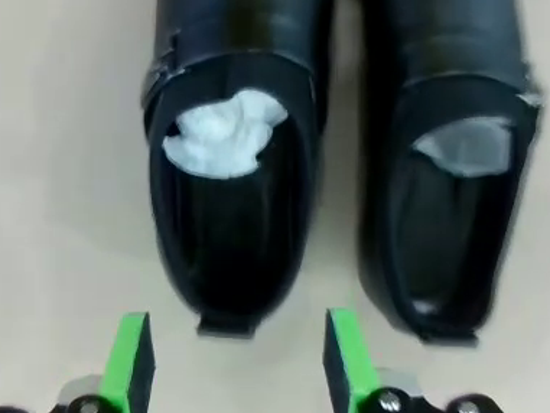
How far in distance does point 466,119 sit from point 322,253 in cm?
14.3

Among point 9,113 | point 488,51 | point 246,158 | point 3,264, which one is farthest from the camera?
point 3,264

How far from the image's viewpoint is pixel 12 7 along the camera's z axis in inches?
10.43

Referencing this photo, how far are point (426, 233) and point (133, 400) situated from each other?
18.6cm

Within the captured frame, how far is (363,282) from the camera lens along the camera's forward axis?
30.1cm

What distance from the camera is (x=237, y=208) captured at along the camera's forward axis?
253mm

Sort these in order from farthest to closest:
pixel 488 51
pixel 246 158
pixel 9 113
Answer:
pixel 9 113 → pixel 246 158 → pixel 488 51

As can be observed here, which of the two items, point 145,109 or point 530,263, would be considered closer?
point 145,109

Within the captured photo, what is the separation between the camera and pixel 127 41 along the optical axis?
0.273m

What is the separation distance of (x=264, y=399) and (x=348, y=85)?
0.212m

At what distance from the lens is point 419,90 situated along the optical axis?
19.7cm

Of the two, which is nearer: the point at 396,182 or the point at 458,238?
the point at 396,182

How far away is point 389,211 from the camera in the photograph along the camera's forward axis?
0.693 ft

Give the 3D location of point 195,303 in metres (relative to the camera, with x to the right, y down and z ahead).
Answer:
(-0.034, 0.043, 0.224)

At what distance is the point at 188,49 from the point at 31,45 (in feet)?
0.439

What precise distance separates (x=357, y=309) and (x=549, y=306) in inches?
5.48

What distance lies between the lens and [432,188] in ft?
0.863

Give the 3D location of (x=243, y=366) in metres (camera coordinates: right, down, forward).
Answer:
(-0.020, 0.105, 0.334)

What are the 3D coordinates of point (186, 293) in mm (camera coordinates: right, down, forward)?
(-38, 38, 225)

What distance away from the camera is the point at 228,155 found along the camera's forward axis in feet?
0.802

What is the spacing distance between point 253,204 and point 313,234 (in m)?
0.068

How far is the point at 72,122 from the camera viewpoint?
286 millimetres

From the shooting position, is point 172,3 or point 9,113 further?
point 9,113
